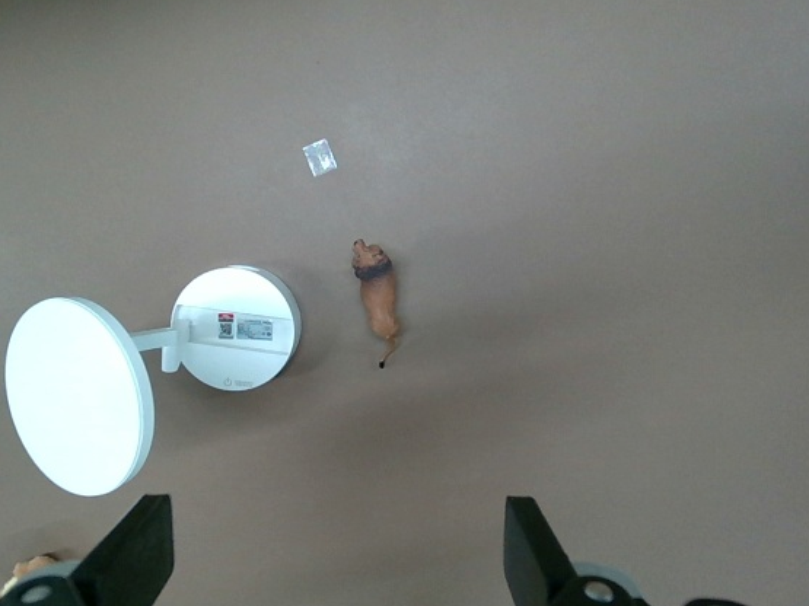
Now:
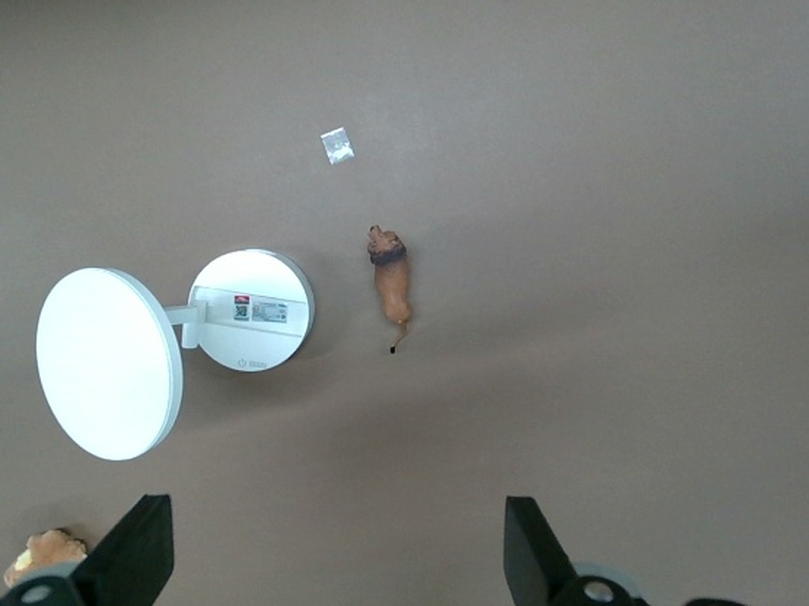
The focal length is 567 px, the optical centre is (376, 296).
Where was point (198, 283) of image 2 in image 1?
[181, 302]
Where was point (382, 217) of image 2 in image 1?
[367, 230]
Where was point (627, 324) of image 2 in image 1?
[621, 332]
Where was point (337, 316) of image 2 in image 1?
[324, 332]
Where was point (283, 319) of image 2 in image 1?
[269, 337]
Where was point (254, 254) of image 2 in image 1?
[237, 270]
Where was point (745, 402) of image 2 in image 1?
[744, 410]
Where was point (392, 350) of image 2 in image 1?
[381, 365]
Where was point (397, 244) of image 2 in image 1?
[381, 258]
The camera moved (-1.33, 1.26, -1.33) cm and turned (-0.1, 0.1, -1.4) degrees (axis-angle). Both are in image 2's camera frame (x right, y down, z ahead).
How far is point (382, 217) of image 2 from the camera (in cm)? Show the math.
In image 1: (367, 230)
Lens distortion: small
Without the rotation = (367, 230) rotated by (0.1, -0.1, 1.4) degrees = (368, 229)
Disparity in x = 368 - 382 = -14 px
Pixels from centre = 368 - 376 = -8 px
Depth = (focal length * move right - pixels from centre * move ahead) / disparity = (567 * (-1.33) - (-8) * (-1.33)) / (-14) = (-754.11 - 10.64) / (-14) = -764.75 / (-14) = 54.6 cm
